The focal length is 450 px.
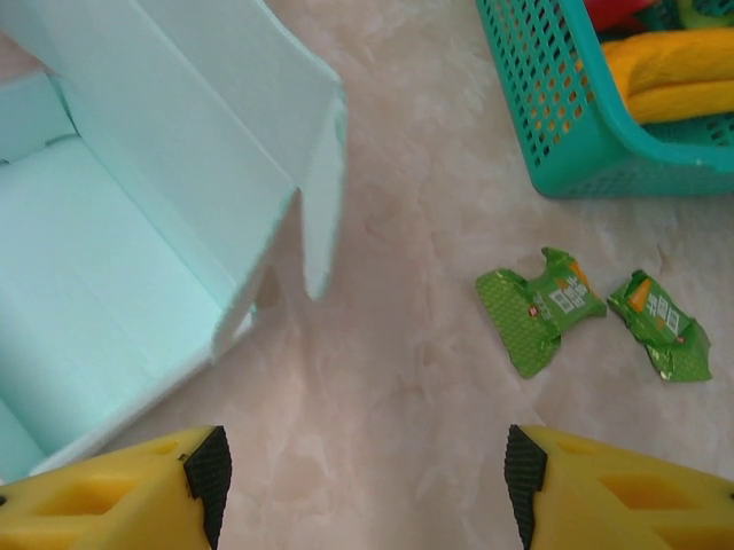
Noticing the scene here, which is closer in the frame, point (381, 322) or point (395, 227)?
point (381, 322)

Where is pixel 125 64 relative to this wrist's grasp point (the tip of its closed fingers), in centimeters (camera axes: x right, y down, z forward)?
(-8.1, -10.7, 5.5)

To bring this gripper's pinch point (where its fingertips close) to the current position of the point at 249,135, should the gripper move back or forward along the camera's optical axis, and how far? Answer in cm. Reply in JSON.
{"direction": "forward", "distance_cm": 2.1}

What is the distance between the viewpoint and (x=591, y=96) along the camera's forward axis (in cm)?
25.0

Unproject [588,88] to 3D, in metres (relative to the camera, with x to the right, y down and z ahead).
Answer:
(0.123, -0.106, 0.247)

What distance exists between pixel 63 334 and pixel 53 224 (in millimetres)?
58

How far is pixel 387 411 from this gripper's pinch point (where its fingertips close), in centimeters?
15.7

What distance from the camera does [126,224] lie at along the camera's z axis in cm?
23.6

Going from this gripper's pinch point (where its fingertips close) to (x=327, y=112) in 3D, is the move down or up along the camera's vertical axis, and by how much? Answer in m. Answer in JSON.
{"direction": "up", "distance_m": 0.067}

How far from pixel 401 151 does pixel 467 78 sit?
9.7cm

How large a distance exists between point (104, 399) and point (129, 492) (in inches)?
6.53

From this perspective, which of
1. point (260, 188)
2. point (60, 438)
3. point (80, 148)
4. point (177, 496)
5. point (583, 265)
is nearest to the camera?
point (177, 496)

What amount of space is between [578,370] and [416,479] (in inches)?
5.18

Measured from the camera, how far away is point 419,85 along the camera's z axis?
1.084 ft

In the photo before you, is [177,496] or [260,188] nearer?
[177,496]

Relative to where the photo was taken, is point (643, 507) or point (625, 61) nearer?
point (643, 507)

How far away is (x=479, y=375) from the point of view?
270mm

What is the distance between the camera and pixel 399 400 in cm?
25.0

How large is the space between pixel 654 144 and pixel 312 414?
0.718ft

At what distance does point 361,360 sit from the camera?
251 mm

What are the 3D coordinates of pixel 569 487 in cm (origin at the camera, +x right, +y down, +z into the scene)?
(3.0, 3.1, 6.7)

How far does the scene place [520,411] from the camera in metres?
0.269

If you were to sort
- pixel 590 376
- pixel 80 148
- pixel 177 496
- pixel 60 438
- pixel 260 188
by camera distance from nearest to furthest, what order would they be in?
pixel 177 496 < pixel 260 188 < pixel 60 438 < pixel 80 148 < pixel 590 376

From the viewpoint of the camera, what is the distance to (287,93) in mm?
92

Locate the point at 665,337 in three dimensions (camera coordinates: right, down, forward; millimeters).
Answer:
(199, 38, 297)

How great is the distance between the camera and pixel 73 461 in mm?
166
